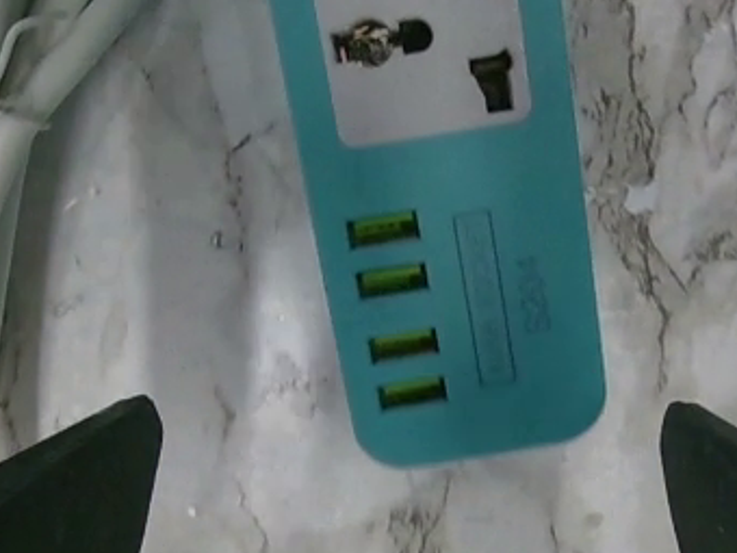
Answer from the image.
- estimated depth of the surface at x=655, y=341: 19 cm
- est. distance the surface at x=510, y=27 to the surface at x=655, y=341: 8 cm
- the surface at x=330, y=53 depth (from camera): 15 cm
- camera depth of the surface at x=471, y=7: 14 cm
